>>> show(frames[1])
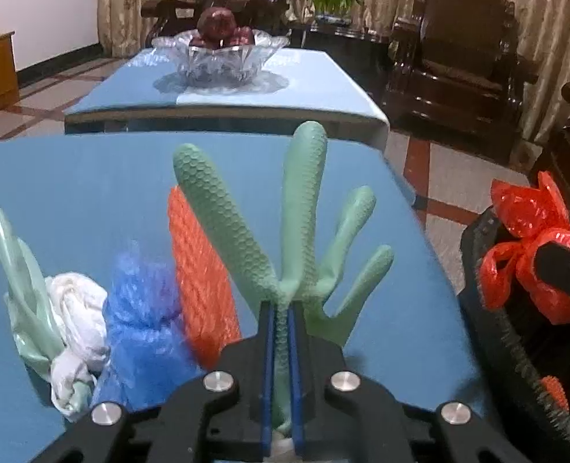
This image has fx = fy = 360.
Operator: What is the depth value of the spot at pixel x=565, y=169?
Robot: Roughly 1203 mm.
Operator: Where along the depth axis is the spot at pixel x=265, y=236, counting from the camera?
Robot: Roughly 306 mm.
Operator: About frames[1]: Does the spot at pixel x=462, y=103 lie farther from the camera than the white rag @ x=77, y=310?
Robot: Yes.
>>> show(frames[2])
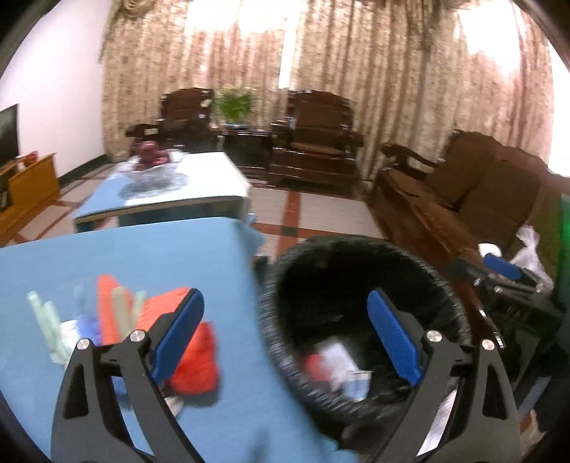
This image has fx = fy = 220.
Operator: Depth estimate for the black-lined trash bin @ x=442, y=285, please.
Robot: Roughly 313 mm.
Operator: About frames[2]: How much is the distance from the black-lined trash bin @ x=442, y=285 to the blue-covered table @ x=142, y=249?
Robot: Roughly 571 mm.
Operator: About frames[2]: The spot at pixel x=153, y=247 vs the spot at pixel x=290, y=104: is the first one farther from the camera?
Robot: No.
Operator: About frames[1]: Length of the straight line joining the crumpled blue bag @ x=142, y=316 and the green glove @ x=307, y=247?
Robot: Roughly 79 mm.
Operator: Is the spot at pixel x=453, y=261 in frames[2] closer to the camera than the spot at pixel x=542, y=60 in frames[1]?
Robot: Yes.
